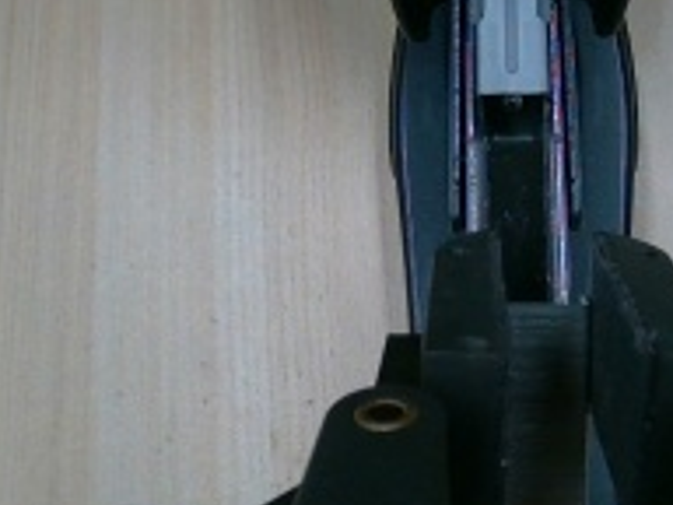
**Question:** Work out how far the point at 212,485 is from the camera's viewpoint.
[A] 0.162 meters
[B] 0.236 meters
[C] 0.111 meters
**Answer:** A

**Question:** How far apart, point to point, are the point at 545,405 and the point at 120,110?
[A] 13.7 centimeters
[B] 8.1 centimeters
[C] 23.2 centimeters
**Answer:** A

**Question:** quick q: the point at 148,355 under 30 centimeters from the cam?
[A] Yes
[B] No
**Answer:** A

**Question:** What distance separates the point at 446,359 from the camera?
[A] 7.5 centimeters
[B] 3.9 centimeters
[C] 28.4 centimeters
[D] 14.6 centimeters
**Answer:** A

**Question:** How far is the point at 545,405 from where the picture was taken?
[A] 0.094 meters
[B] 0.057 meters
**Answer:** A

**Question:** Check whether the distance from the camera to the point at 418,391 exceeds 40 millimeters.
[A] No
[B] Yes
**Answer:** B

